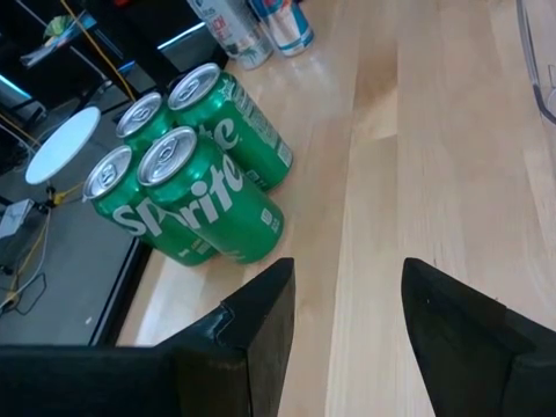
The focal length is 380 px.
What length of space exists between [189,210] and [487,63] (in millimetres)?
287

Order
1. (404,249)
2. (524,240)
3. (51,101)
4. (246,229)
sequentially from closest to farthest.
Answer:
1. (524,240)
2. (404,249)
3. (246,229)
4. (51,101)

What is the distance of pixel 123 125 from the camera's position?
358 millimetres

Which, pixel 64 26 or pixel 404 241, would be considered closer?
pixel 404 241

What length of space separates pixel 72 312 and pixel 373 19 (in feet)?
7.845

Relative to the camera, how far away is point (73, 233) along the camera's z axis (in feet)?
9.391

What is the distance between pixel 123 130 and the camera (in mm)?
354

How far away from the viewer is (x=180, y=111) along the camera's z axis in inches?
12.45

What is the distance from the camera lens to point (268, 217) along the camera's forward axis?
12.70 inches

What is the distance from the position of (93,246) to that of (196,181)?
102.46 inches

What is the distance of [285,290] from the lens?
0.086 m

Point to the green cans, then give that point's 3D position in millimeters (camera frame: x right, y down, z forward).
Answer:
[191, 162], at (-60, -32, 269)

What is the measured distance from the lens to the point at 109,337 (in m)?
0.386

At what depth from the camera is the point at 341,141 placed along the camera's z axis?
368 millimetres

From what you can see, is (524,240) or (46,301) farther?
(46,301)

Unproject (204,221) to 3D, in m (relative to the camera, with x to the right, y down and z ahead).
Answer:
(-0.055, 0.010, 0.289)

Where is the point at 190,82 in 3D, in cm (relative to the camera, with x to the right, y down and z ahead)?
(-7.4, -10.8, 32.9)

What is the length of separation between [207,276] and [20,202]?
12.541ft
